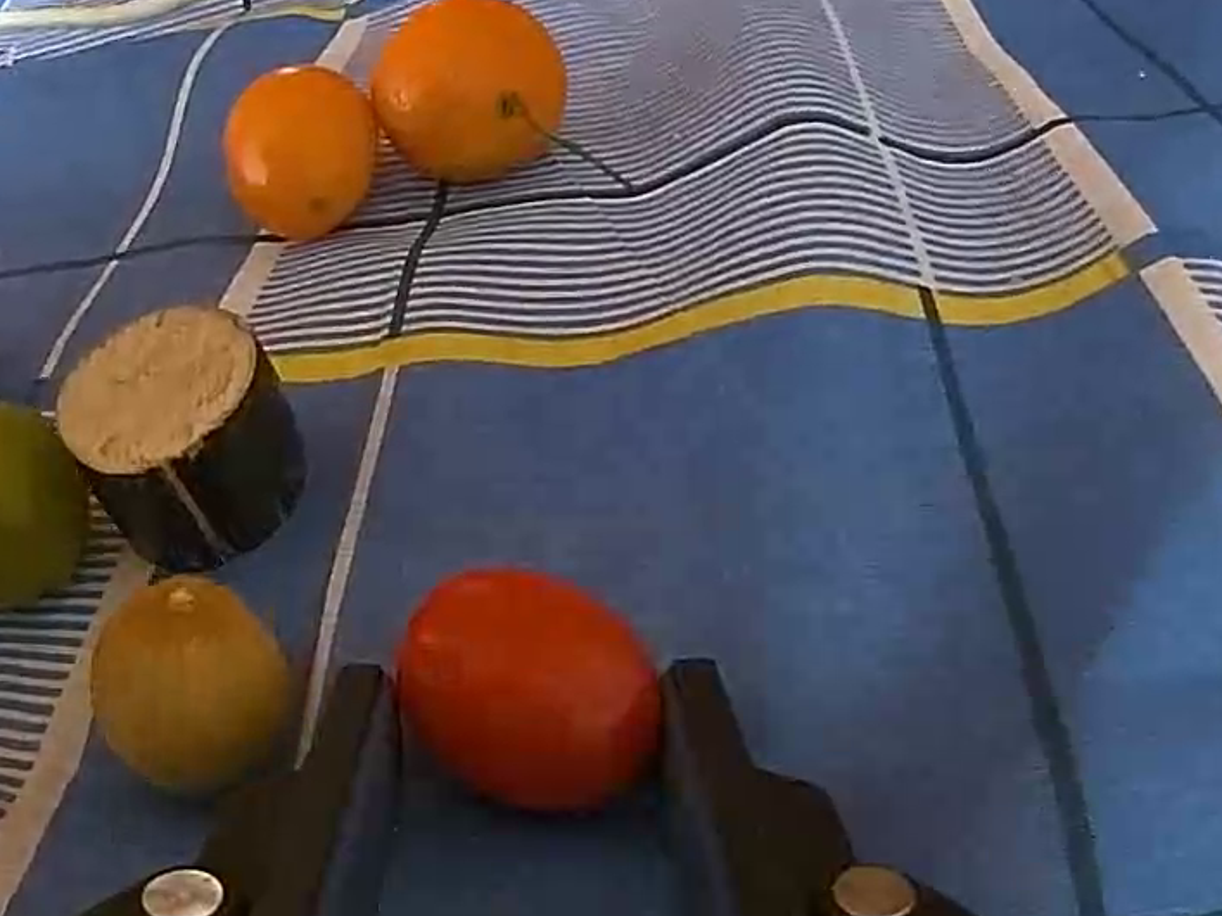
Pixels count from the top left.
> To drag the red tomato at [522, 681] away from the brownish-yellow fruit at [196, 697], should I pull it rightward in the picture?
yes
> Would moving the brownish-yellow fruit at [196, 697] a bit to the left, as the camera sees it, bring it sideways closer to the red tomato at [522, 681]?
no
